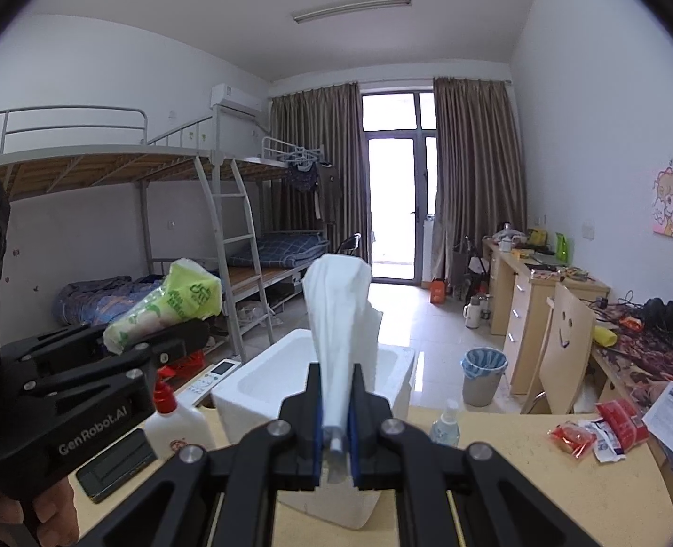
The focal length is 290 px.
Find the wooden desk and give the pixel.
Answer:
[576, 494]

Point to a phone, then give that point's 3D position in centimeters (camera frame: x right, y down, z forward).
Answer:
(114, 465), at (-32.6, 27.1, 25.2)

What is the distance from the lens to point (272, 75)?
11.043 ft

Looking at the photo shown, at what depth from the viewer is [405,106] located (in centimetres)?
320.0

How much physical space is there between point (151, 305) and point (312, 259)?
10.553 feet

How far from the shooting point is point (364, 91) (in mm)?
3236

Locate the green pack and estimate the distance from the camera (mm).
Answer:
(169, 306), 134 mm

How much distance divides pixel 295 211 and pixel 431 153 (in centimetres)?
194.5

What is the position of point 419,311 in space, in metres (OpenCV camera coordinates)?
(0.840, 0.371, 2.807)

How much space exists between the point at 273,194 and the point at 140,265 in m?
2.205

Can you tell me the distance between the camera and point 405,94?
3.157 meters

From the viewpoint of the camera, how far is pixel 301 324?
2.564m

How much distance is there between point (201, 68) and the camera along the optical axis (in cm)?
238.7

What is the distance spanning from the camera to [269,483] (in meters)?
0.053

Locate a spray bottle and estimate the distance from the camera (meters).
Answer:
[447,424], 0.273 meters

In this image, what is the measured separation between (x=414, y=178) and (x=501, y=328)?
2111 millimetres

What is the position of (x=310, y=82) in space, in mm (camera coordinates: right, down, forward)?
(-355, -2686, 3369)

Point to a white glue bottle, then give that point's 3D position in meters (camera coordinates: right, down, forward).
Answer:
(178, 424), at (-0.161, 0.150, 0.231)

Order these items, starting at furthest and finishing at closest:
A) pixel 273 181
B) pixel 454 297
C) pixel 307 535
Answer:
pixel 273 181 > pixel 454 297 > pixel 307 535

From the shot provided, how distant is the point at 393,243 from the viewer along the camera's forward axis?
3667mm

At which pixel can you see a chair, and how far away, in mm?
[563,339], 721 mm

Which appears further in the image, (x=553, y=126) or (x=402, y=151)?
(x=402, y=151)

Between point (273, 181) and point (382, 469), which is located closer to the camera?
point (382, 469)
